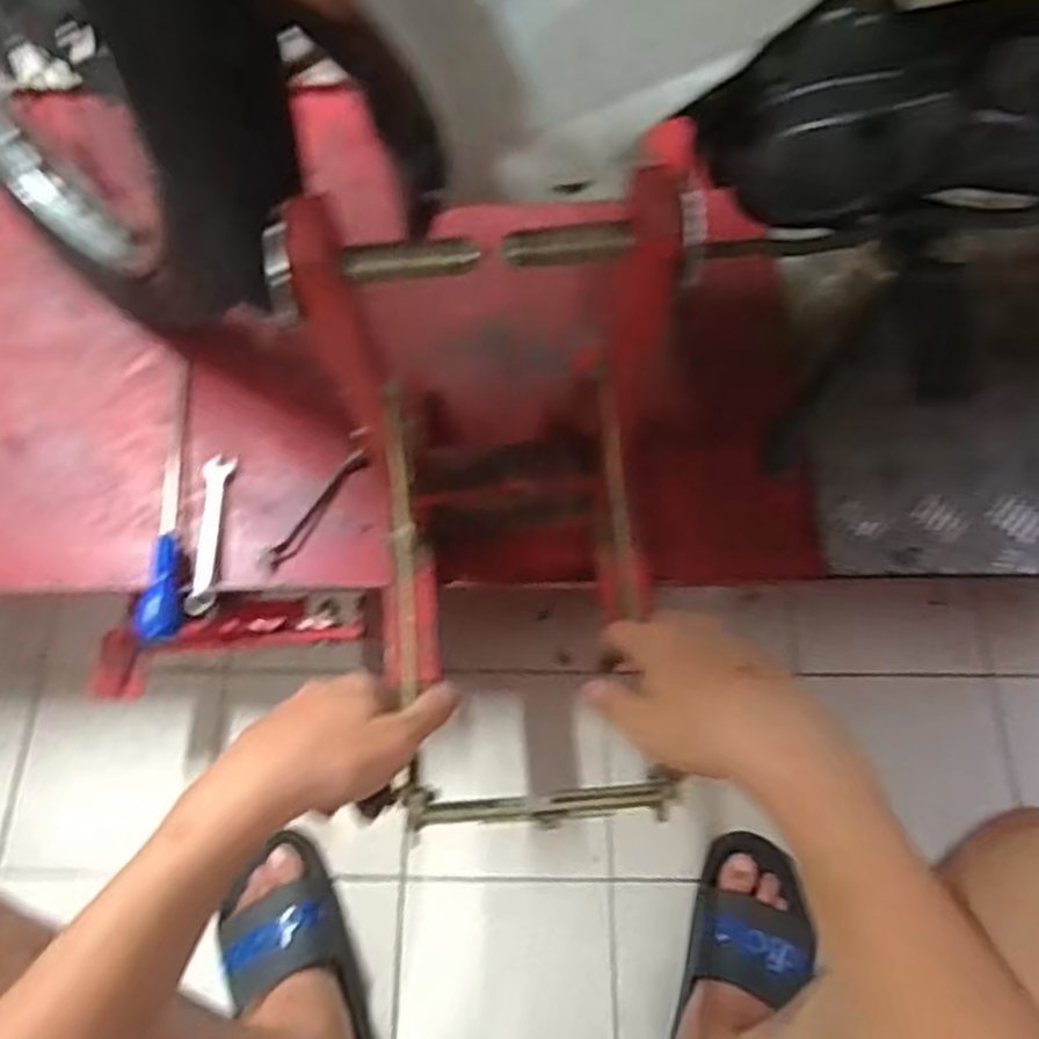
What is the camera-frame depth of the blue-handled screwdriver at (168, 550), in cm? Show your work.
Edges: (180, 360), (160, 641)
Real size parallel to the image plane ~ 25.2 cm
Size in the image = sqrt((180 - 160)**2 + (641 - 360)**2) = 282 px
Focal length ~ 810 px
Distance from the camera = focal length * real size / size in the image = 810 * 25.2 / 282 = 72.4 cm
